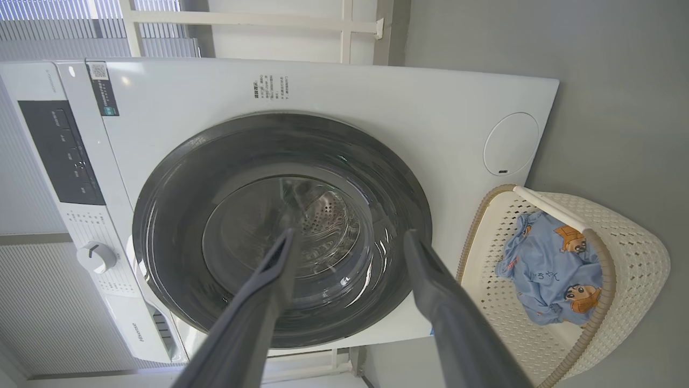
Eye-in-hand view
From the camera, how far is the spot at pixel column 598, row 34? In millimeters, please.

It's 374 mm away.

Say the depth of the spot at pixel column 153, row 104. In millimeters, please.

I'd say 334 mm.

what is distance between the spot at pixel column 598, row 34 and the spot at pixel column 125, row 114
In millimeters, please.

About 676 mm, straight-line.

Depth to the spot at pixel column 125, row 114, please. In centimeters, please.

The depth is 33.3 cm.

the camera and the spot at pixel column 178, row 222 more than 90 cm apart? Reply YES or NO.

NO

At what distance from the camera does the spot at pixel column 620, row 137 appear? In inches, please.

About 14.0 in.

